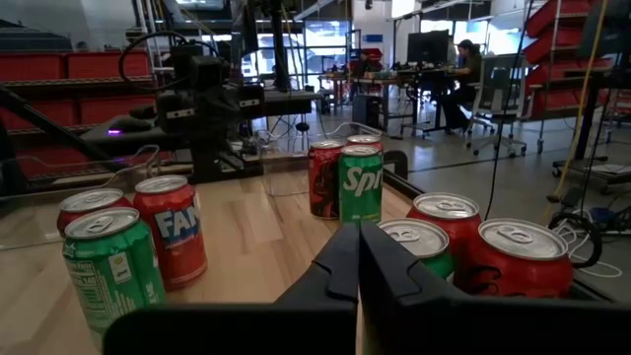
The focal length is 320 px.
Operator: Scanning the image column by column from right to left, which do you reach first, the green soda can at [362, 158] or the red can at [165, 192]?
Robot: The green soda can.
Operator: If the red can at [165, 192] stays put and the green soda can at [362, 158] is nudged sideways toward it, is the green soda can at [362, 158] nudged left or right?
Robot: Left.
